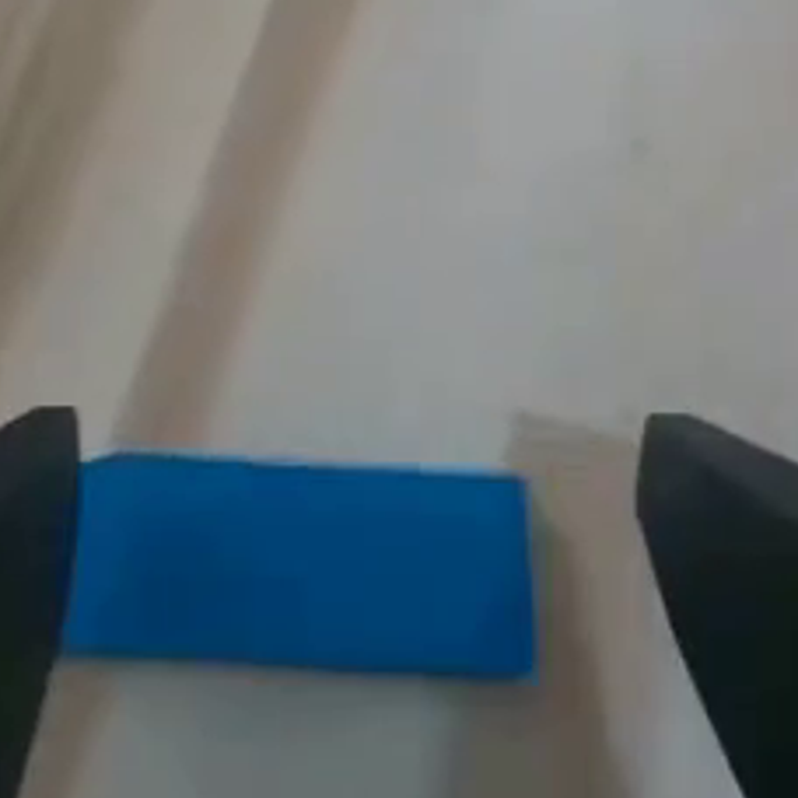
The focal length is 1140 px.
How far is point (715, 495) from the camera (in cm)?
9.1
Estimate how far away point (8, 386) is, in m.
0.133
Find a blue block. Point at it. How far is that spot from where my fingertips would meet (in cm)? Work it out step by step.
Where the fingertips would meet: pixel (367, 453), depth ≈ 10.9 cm
Blue block: pixel (348, 568), depth ≈ 11.7 cm
Ahead = object depth - fingertip depth = 11.7 - 10.9 = 0.8 cm
Right of the fingertips ≈ -0.1 cm
Down from the fingertips ≈ 1.3 cm
Distance = √(ahead² + right² + down²) = √(0.8² + (-0.1)² + 1.3²) = 1.5 cm
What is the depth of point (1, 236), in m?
0.142
